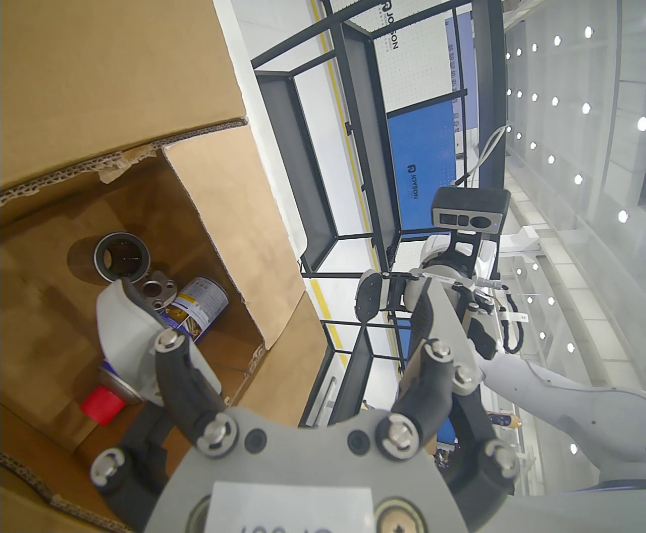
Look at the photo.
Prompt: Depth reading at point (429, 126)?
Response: 94.4 inches

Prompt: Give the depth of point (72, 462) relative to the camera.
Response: 8.2 inches

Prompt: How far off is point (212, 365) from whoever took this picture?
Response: 10.8 inches

